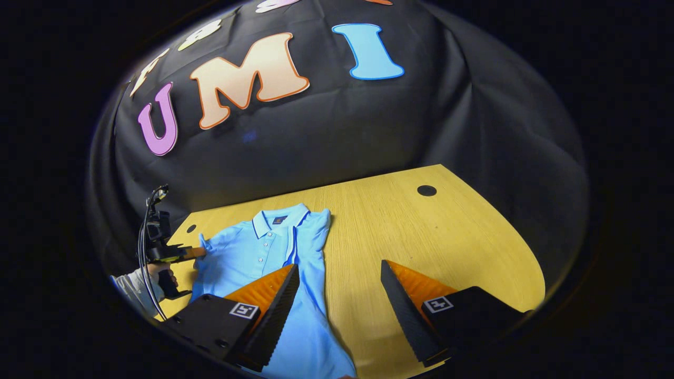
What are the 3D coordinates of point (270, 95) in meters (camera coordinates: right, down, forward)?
(-0.179, -0.298, 0.351)

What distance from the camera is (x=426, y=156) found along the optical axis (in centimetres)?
53.7

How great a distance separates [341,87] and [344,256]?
1.521 ft

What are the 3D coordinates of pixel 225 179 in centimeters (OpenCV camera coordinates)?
(-38.9, -5.7, 48.7)

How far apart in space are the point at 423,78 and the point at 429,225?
50.0 centimetres

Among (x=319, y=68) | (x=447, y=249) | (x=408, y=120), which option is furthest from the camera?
(x=408, y=120)

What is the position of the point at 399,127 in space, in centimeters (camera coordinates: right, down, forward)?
(19.2, -23.1, 45.6)

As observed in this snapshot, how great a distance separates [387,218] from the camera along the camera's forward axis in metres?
0.366

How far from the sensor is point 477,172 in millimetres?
589

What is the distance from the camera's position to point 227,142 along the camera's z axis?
16.09 inches

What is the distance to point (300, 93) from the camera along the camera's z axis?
0.364m

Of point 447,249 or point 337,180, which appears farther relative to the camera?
point 337,180

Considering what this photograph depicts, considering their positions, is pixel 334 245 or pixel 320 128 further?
pixel 320 128

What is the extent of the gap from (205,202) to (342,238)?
23.22 inches

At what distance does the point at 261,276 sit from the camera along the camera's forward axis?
276 millimetres

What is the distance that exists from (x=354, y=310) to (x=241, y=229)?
1.227 ft

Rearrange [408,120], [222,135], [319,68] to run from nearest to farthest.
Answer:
[319,68] < [222,135] < [408,120]

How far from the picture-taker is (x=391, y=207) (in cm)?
39.5

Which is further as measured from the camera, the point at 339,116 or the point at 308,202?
the point at 308,202

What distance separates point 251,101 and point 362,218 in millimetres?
458

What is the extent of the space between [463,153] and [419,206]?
42.5 centimetres

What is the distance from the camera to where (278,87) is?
0.340 meters

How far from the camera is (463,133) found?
484mm
